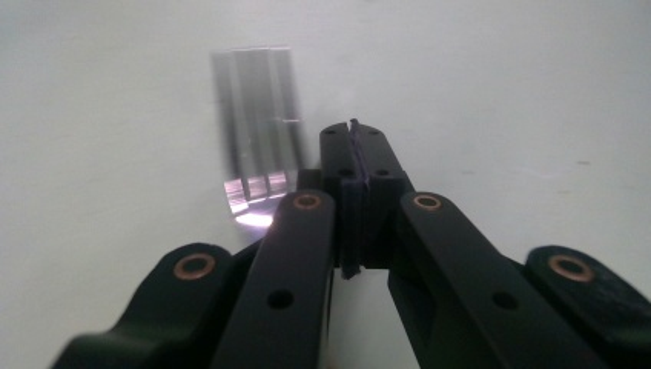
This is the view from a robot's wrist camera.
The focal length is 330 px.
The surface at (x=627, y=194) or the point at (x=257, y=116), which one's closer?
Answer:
The point at (x=257, y=116)
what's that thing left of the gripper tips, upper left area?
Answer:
a shiny grey rectangular object with lengthwise stripes
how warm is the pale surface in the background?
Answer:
Can't tell its temperature from a photo.
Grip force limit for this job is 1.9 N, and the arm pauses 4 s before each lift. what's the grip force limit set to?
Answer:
1.9 N
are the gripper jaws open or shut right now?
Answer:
The gripper jaws are shut, with the tips pressed together.
